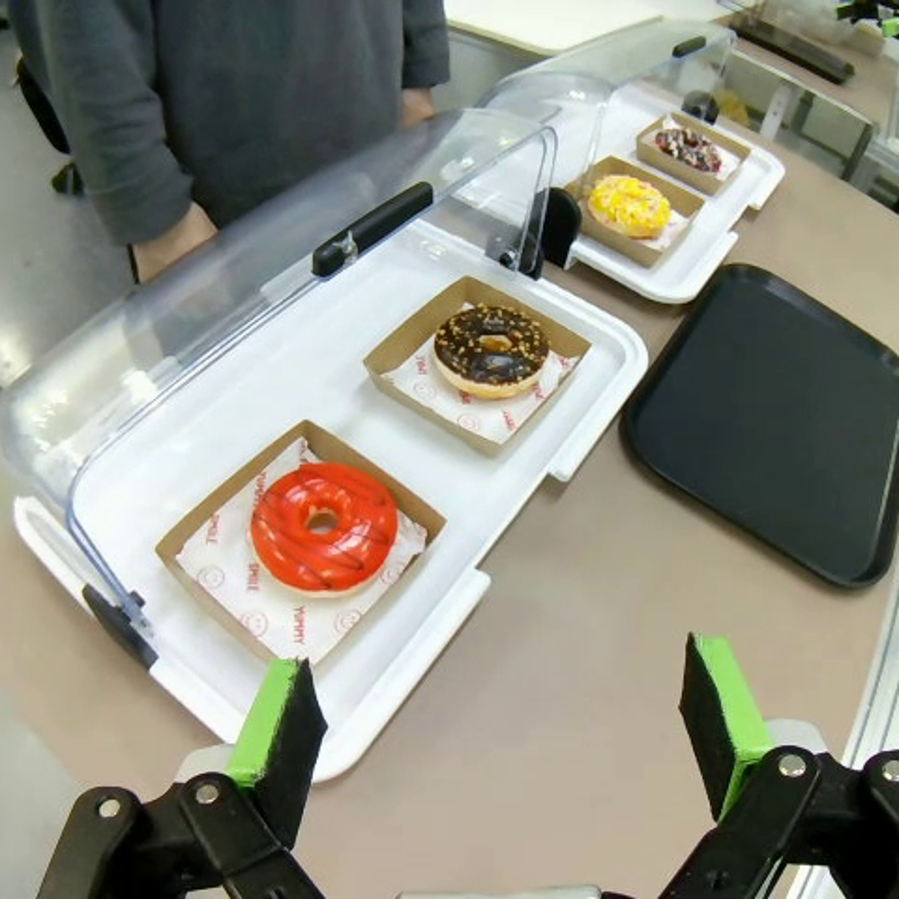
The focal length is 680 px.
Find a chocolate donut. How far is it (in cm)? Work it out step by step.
Location: (489, 347)
Opposite edges: (435, 352), (547, 352)
Size in the image = 547 − 435 = 112 px
Real size ≈ 9.2 cm
Depth = focal length × real size / size in the image = 680 × 9.2 / 112 = 55.9 cm
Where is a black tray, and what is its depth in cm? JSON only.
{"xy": [772, 411], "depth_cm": 59.0}
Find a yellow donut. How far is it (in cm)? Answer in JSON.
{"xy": [622, 201], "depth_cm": 68.7}
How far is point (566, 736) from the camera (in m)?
0.402
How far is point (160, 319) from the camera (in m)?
0.322
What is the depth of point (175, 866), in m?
0.088
